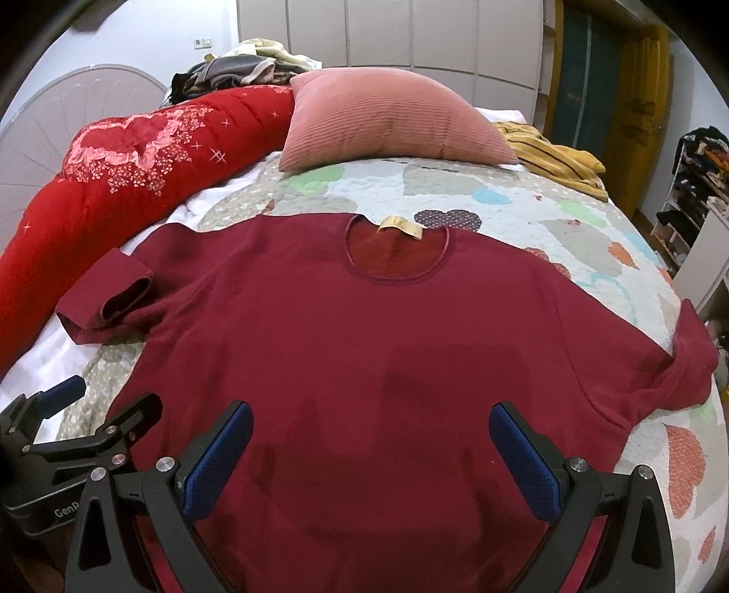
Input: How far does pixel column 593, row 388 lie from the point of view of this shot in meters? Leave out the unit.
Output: 0.147
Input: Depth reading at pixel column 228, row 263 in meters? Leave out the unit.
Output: 0.240
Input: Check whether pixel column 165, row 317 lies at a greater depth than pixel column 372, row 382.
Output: yes
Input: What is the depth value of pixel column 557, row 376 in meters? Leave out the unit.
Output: 0.159
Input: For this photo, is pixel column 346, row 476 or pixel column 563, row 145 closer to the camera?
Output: pixel column 346, row 476
